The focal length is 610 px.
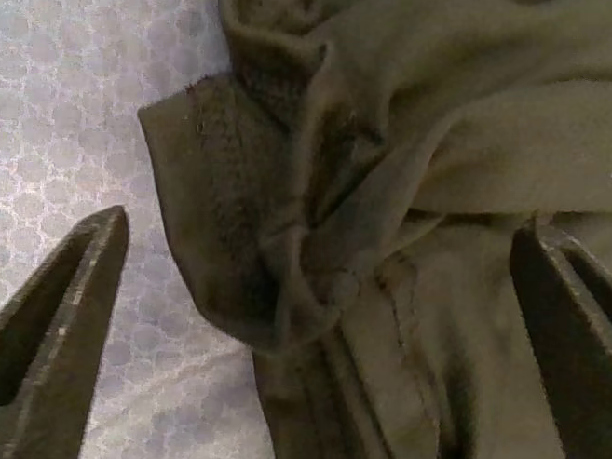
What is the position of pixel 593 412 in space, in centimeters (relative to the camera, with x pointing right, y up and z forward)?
(3.1, -2.0, 6.8)

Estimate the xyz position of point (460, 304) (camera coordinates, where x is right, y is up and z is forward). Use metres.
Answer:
(0.029, -0.014, 0.117)

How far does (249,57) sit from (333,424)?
8.0cm

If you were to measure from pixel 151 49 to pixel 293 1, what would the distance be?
0.034 metres

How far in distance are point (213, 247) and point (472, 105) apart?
51 mm

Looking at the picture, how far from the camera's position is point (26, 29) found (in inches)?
5.01

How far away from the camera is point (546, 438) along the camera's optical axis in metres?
0.130

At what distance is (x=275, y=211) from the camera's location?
0.100 m

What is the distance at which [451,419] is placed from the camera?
12.1 cm

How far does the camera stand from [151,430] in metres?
0.166

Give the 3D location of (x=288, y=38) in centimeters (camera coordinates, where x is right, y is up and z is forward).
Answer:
(-0.4, 4.0, 12.9)

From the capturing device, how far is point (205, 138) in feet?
0.441

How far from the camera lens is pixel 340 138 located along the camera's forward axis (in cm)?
10.2

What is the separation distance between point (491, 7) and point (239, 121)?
5.2cm

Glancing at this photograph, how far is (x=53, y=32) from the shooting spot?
0.422ft

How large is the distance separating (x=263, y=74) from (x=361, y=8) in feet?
0.078

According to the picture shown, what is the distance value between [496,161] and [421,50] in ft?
0.082

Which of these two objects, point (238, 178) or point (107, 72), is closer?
point (238, 178)

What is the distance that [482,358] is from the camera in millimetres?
119
